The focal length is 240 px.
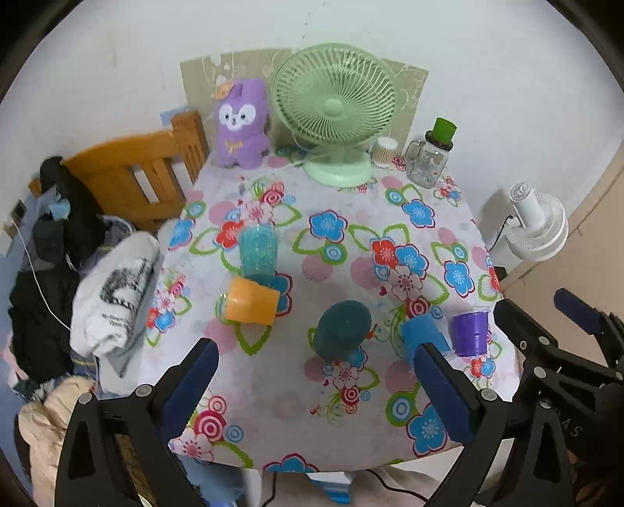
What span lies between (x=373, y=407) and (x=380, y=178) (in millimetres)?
506

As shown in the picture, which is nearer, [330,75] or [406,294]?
[330,75]

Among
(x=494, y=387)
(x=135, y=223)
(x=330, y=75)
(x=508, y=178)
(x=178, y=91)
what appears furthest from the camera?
(x=135, y=223)

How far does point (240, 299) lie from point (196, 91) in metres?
0.54

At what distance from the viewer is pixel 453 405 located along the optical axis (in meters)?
0.07

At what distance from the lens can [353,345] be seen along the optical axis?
26.7 cm

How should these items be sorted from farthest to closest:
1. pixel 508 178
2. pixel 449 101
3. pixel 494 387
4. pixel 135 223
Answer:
pixel 135 223
pixel 508 178
pixel 449 101
pixel 494 387

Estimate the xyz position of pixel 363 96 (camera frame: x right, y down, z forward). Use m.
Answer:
(0.077, -0.273, 0.295)

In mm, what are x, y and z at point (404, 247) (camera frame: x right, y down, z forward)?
(181, -49, 455)

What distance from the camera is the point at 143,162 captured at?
0.54 m

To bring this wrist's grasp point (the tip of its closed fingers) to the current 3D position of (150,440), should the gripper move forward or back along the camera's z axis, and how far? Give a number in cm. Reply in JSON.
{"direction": "back", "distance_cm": 8.8}

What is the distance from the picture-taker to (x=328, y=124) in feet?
1.17

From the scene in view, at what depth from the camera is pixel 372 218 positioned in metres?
0.49

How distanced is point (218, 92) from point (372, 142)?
0.43 metres

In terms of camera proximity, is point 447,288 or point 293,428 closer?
point 293,428

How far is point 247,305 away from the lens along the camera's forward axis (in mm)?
318

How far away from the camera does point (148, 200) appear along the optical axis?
0.72 meters

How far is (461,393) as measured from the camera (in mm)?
66

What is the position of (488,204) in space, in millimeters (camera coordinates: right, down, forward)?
(710, -276, 763)

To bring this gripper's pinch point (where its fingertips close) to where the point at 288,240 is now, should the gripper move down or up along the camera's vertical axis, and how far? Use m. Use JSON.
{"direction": "up", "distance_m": 0.093}

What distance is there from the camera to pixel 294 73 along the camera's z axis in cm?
28.1

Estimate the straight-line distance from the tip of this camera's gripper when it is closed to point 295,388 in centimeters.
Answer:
23.5

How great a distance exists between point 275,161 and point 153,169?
0.40m

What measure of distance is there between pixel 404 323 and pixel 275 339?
0.20 metres

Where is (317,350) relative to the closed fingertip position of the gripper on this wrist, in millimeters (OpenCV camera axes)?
(5, 78, 199)

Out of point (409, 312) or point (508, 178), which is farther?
point (508, 178)

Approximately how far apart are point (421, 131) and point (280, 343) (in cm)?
64.5
